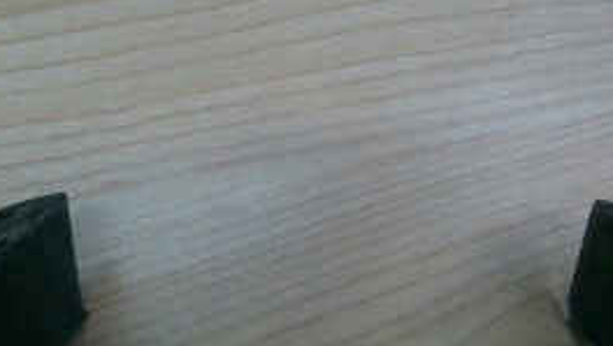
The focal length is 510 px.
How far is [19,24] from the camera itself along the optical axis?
127 mm

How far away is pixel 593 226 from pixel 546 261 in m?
0.025

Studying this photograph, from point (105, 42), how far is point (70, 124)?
2.5cm

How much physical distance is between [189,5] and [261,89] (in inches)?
1.30

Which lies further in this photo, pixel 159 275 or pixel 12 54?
pixel 12 54

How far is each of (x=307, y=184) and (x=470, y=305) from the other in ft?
0.135

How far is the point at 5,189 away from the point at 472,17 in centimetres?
12.1

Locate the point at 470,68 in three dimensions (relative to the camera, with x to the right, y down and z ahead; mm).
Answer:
(40, -26, 129)

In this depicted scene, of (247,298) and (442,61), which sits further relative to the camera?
(442,61)

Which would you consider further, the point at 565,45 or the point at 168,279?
the point at 565,45

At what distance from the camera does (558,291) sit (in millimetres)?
103

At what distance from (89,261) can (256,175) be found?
0.039 meters

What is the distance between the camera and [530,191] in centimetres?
11.4

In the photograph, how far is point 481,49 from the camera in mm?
132

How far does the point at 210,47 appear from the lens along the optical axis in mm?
127

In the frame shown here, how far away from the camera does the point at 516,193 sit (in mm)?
113

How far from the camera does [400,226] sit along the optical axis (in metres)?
0.108

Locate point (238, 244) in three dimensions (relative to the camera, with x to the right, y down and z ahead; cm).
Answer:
(-1.4, 1.5, 10.3)

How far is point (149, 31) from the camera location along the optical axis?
0.128m

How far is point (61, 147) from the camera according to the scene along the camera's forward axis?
0.111 meters

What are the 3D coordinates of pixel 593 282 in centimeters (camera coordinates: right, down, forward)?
(4.7, 1.8, 8.4)
